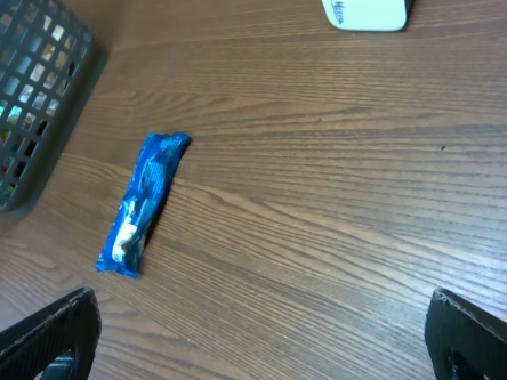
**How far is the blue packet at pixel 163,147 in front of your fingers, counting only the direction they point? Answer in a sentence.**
Ignoring sideways offset, the blue packet at pixel 163,147 is ahead of the fingertips along the gripper's axis by 0.372 metres.

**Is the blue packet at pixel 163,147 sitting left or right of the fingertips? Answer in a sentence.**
Aligning the TCP with the blue packet at pixel 163,147 requires a shift to the left.

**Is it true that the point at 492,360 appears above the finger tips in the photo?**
No.

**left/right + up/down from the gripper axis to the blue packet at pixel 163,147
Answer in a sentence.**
To center the blue packet at pixel 163,147 on the tool axis, the gripper moves 0.126 metres to the left and 0.097 metres down.

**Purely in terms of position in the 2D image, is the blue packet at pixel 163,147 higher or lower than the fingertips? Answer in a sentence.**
In the 2D image, the blue packet at pixel 163,147 appears higher than the fingertips.

